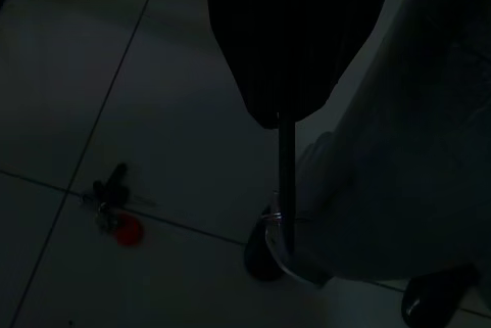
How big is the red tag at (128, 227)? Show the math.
Real size ≈ 4.3 cm
Edges: (128, 215), (128, 245)
Apparent size = 245 - 215 = 30 px
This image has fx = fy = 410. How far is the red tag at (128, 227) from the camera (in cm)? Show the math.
Distance from the camera = focal length * real size / apparent size = 410 * 4.3 / 30 = 58.8 cm
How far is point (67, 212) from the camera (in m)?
0.58
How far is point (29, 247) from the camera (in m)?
0.56
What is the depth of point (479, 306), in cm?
57.8
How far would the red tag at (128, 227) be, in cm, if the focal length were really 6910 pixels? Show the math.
Distance from the camera = focal length * real size / apparent size = 6910 * 4.3 / 30 = 990.4 cm
